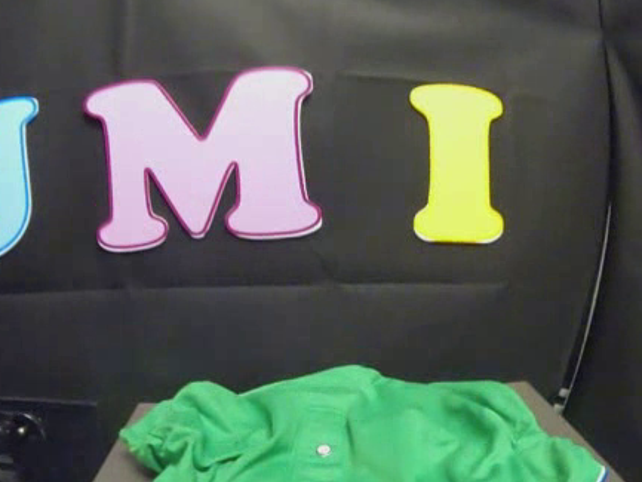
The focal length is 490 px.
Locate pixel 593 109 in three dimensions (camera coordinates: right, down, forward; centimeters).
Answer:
(50.3, -30.6, 77.5)

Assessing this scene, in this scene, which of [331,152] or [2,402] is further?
[331,152]

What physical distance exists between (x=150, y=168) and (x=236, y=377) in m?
0.419

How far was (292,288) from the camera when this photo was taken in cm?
77.1

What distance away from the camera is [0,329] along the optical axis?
0.701 meters

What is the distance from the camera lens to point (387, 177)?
0.759m

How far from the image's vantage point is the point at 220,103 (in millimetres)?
718

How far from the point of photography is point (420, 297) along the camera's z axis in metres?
0.796

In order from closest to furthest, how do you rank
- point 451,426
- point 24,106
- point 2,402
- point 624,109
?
point 451,426, point 2,402, point 24,106, point 624,109

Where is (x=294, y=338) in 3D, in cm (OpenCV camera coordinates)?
(-4.3, 18.3, 78.1)

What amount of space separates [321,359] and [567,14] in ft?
2.906

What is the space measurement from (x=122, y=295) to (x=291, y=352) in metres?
0.299

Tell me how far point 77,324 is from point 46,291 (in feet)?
0.275

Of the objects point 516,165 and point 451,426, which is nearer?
point 451,426

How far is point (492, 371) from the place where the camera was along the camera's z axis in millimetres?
842

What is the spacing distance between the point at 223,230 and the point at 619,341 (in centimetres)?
74.3

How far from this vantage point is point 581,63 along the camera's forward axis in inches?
29.95

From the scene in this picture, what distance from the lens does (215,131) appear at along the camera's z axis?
723mm

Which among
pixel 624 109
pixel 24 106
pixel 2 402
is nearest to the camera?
pixel 2 402

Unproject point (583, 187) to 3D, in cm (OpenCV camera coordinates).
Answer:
(47.5, -13.3, 79.5)

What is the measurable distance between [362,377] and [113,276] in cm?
50.3

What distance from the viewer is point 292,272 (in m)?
0.768

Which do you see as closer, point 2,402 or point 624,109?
point 2,402
